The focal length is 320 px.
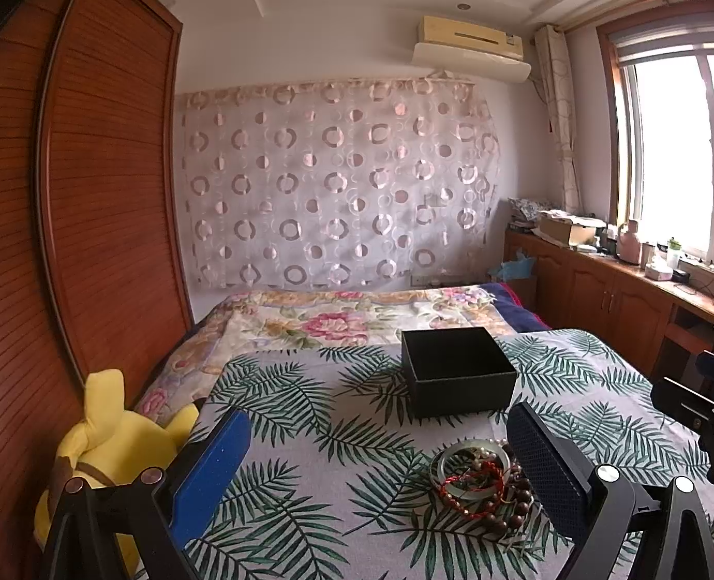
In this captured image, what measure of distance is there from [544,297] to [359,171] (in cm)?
148.1

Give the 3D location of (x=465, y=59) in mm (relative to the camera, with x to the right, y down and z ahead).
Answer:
(703, -1627, 1688)

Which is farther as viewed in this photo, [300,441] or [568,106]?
[568,106]

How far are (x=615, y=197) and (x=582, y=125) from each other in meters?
0.598

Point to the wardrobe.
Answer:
(44, 225)

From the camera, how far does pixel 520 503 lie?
204 millimetres

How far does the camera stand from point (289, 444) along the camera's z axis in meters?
0.323

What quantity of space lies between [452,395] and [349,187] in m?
1.940

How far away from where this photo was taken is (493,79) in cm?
187.7

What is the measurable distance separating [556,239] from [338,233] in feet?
4.734

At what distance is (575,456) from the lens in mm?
65

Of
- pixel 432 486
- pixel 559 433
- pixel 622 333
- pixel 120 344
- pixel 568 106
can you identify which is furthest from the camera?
pixel 568 106

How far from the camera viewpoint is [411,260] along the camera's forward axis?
7.468 ft

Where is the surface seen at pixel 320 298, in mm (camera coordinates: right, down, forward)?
(-177, 42, 1542)

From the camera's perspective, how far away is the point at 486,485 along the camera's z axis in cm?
23.2

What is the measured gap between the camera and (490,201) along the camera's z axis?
2150 mm

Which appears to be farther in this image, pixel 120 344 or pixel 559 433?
pixel 120 344

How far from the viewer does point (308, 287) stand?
2277mm
